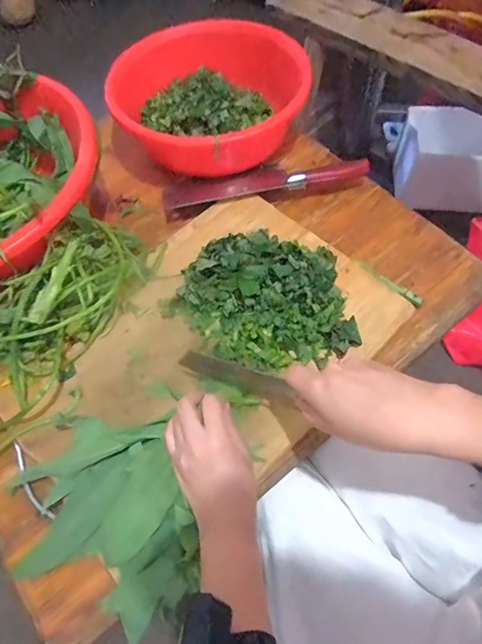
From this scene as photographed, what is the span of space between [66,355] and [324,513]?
35.4cm

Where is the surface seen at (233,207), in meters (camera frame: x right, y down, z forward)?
(-0.011, -0.167, 0.645)

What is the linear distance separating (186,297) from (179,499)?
23.5cm

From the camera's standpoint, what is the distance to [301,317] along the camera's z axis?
1.701 ft

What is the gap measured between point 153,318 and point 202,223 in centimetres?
16.5

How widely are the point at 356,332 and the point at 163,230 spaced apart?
320 millimetres

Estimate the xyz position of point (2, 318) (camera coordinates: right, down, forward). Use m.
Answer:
(-0.271, -0.004, 0.501)

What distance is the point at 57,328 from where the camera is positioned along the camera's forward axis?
52.3 centimetres

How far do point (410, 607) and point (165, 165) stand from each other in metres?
0.631

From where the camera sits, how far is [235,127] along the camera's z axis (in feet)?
2.233

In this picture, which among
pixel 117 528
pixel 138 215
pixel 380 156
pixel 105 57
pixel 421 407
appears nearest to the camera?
pixel 421 407

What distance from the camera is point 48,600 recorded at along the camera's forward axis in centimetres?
43.7

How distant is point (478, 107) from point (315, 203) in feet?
1.646

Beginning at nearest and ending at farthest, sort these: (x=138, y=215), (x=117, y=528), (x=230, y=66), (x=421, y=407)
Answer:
(x=421, y=407) → (x=117, y=528) → (x=138, y=215) → (x=230, y=66)

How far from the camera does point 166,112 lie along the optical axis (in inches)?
27.75

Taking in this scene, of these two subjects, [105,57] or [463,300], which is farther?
[105,57]

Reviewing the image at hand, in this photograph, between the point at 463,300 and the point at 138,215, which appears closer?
the point at 463,300

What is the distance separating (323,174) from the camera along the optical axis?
0.647 metres

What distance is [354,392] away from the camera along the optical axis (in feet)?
1.113

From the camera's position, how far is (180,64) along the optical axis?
816 mm

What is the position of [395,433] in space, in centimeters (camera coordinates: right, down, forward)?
(11.1, 8.0, 31.7)

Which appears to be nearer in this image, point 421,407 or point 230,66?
point 421,407

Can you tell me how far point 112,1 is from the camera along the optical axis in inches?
87.39
